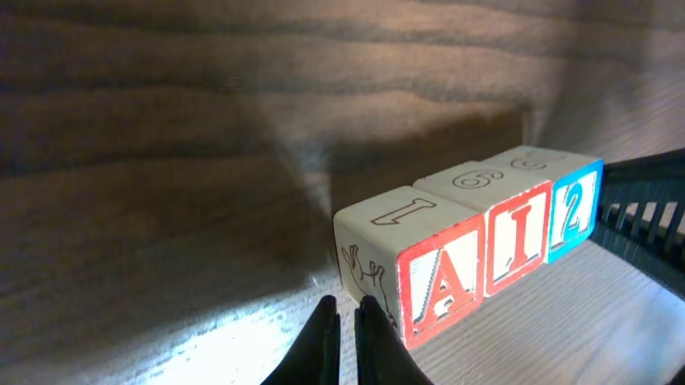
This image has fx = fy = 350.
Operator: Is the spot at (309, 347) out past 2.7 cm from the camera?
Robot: Yes
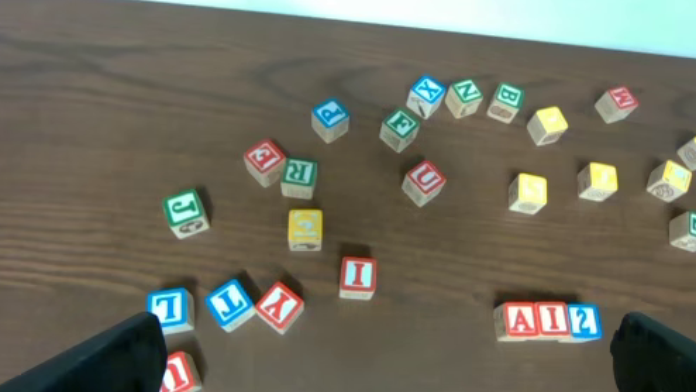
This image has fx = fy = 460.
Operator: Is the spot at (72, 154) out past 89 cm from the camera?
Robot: No
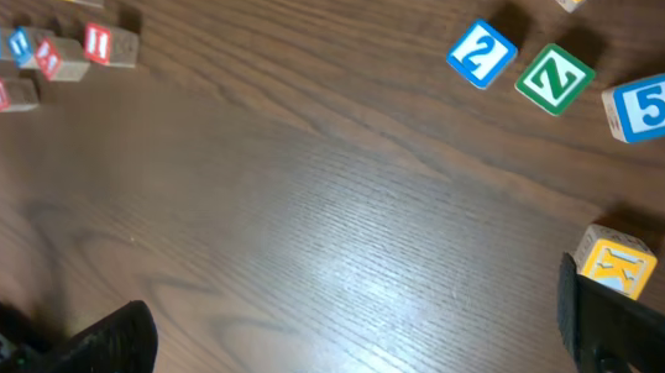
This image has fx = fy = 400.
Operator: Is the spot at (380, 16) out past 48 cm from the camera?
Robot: No
